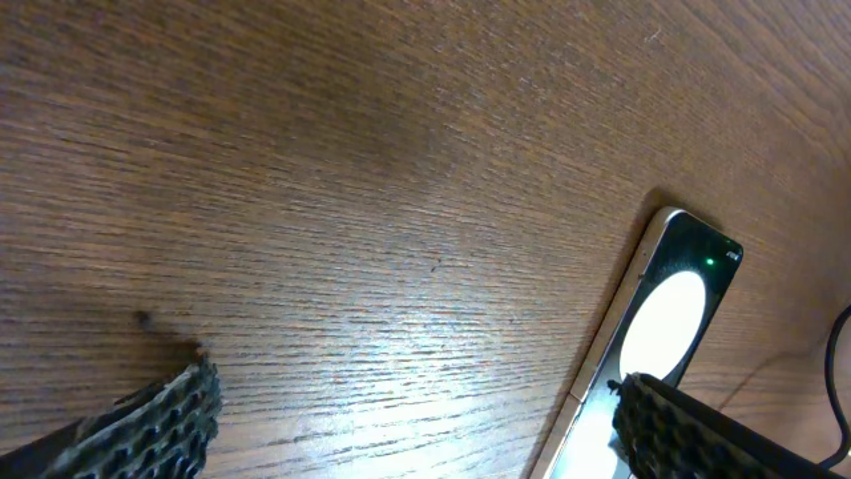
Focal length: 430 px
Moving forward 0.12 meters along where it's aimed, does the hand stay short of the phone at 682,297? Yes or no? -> No.
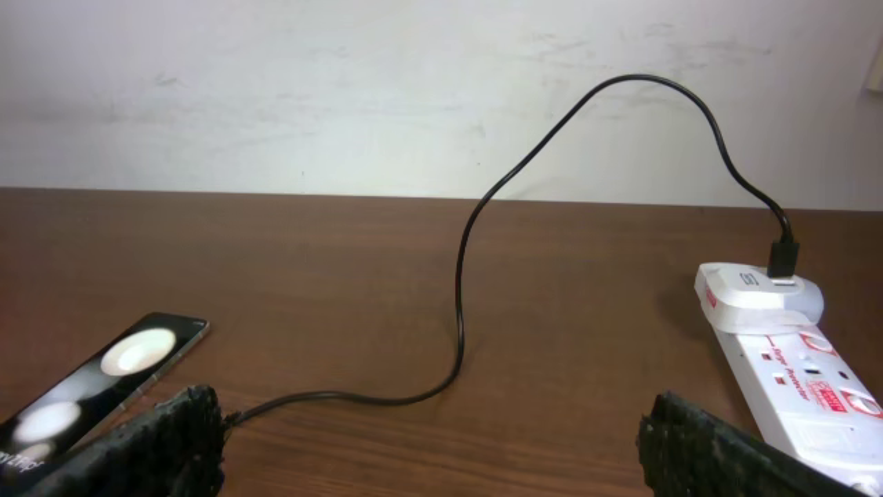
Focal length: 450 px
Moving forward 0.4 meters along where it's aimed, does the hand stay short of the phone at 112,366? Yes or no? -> No.
